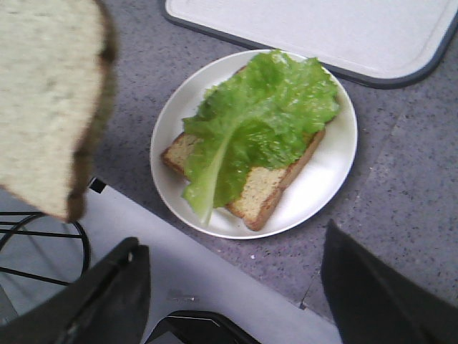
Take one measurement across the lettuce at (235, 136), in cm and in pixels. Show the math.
Physical size ≈ 14.0 cm
Edges: (185, 173), (325, 72)
Size in pixels = √((325 - 185)² + (173 - 72)²) = 173 px
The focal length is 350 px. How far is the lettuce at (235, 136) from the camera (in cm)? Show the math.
Depth = focal length · physical size / size in pixels = 350 · 14.0 / 173 = 28.3 cm
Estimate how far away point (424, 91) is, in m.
0.30
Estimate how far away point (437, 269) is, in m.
0.24
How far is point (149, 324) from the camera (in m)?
1.23
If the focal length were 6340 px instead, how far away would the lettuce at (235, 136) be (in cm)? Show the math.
Depth = focal length · physical size / size in pixels = 6340 · 14.0 / 173 = 513.1 cm
